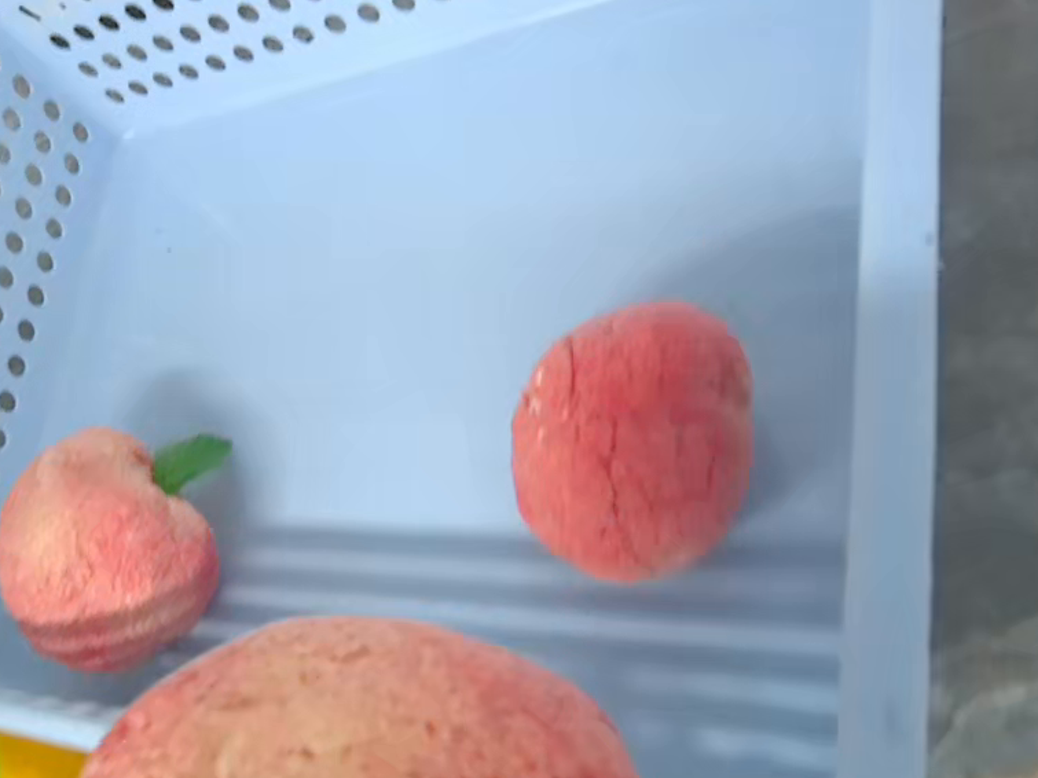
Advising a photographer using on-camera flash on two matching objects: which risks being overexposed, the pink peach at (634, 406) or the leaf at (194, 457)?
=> the pink peach
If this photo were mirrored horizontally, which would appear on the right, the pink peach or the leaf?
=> the leaf
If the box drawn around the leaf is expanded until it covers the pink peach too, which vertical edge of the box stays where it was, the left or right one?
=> left
